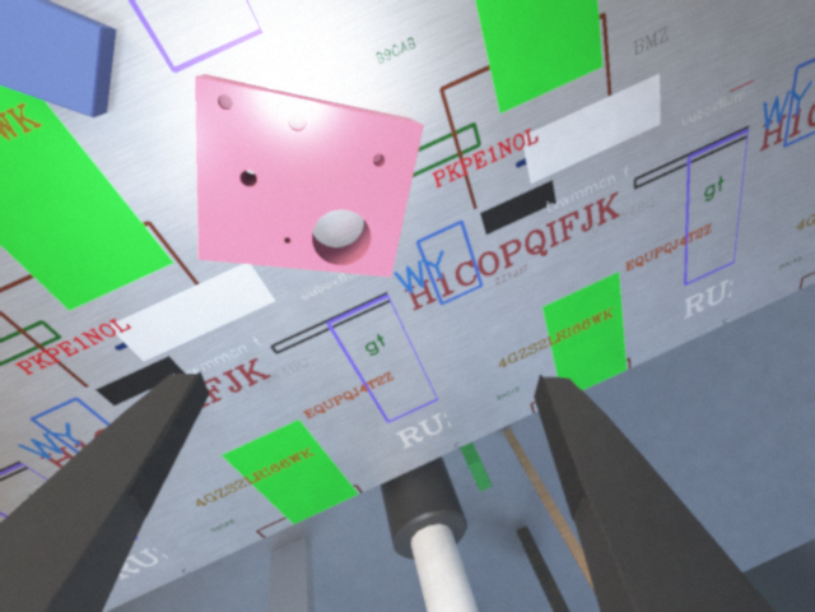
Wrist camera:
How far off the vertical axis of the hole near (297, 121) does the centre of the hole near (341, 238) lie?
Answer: 7 cm.
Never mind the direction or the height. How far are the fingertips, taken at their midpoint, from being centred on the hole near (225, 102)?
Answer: 7 cm.
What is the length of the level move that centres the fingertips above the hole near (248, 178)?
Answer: 5 cm.
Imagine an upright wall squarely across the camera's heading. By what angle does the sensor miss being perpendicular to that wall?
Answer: 34 degrees.
